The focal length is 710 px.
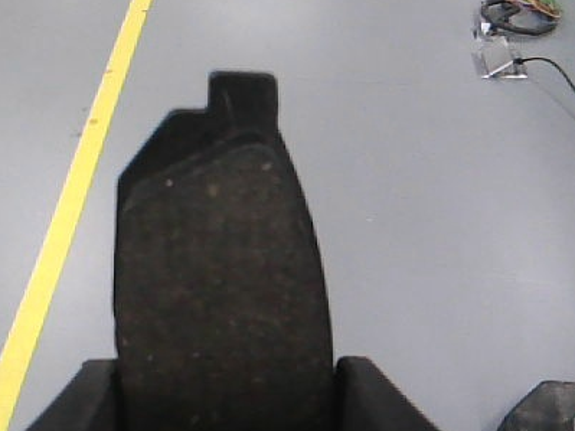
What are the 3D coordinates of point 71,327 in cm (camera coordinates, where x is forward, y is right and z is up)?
(128.9, -40.1, -20.9)

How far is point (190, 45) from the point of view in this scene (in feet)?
6.382

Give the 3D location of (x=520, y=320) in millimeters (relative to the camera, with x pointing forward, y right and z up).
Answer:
(1366, 431, -197)

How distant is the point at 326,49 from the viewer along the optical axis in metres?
1.958

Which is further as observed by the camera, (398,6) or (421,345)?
(398,6)

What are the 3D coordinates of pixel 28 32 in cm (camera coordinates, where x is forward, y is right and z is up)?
(195.7, -72.5, 51.3)

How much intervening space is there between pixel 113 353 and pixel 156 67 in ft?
2.917

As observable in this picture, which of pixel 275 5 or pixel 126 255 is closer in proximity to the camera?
pixel 126 255

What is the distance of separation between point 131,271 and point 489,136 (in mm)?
1698

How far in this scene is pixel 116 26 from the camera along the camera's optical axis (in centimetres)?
199.1

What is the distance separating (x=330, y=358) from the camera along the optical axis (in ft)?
0.394

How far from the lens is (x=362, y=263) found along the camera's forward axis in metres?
1.445

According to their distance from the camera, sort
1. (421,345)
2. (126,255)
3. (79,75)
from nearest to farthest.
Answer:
1. (126,255)
2. (421,345)
3. (79,75)

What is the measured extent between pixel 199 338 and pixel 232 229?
0.064 feet

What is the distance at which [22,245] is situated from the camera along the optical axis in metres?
1.420

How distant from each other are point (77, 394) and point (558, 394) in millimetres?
1228

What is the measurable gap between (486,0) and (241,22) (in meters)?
0.710

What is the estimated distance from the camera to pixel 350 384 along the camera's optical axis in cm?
10.8

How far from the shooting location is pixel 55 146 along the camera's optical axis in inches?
64.36

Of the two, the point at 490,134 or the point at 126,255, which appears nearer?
the point at 126,255

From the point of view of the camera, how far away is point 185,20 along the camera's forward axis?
6.657 ft

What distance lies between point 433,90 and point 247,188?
70.61 inches

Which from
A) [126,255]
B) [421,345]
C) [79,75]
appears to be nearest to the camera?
[126,255]
